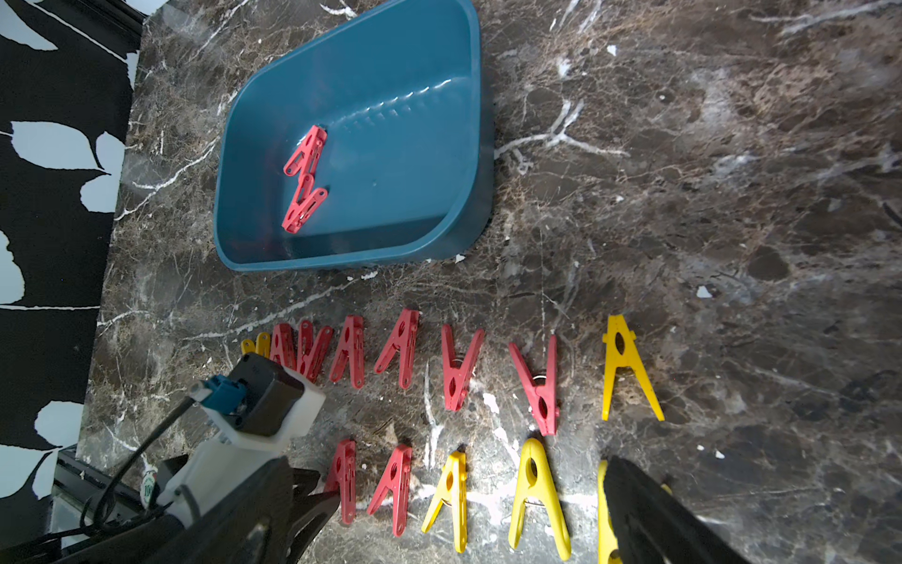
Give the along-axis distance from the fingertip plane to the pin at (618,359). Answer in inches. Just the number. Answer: 3.2
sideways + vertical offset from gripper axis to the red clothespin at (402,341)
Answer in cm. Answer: left 3.5, down 5.3
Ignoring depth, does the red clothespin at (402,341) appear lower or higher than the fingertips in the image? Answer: higher
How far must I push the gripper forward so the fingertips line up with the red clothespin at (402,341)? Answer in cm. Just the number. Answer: 13.6
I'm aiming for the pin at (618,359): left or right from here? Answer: right
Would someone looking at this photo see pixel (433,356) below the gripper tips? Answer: no
